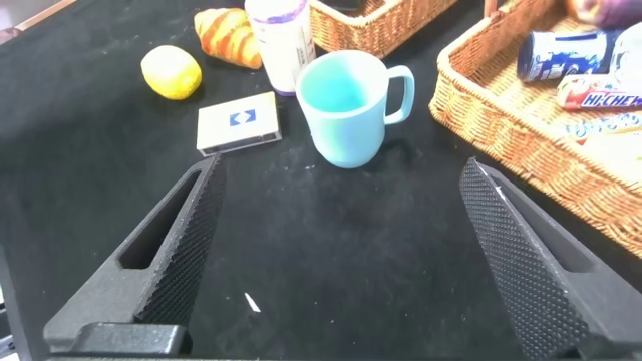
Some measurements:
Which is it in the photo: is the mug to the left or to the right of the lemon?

Right.

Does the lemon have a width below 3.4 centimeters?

No.

